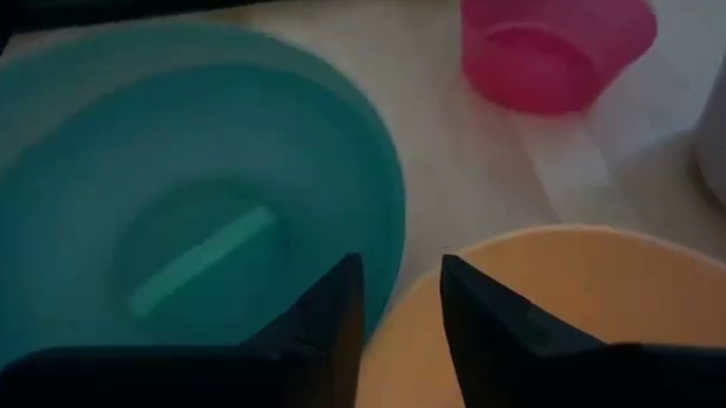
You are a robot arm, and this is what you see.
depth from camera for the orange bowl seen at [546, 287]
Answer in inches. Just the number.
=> 6.1
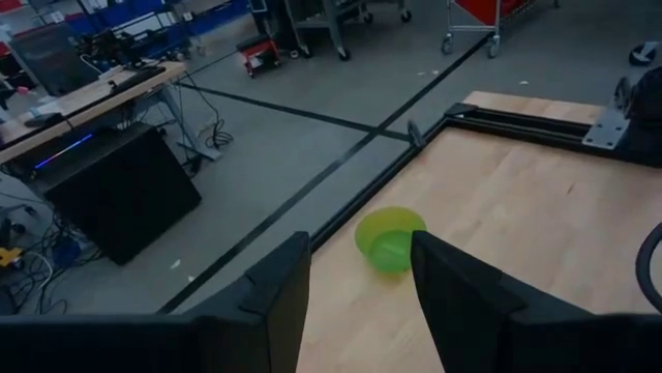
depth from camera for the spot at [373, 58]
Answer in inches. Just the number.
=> 133.1
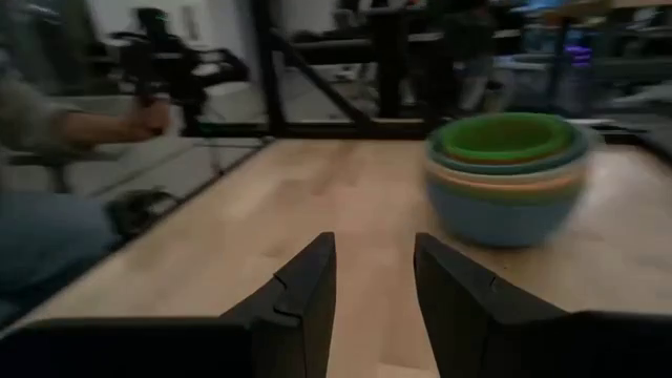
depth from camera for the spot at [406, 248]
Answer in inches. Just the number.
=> 15.0
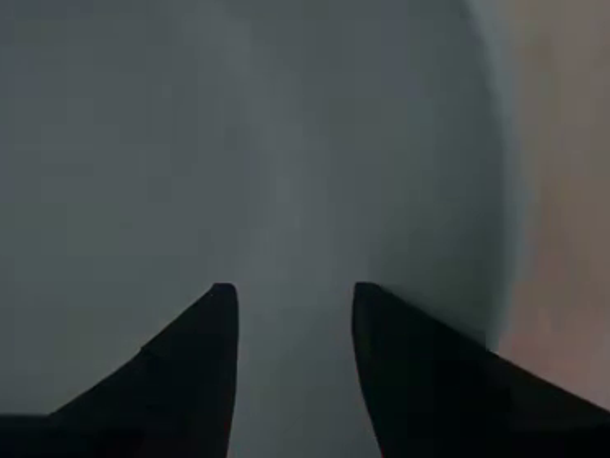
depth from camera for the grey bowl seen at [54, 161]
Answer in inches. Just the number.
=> 5.2
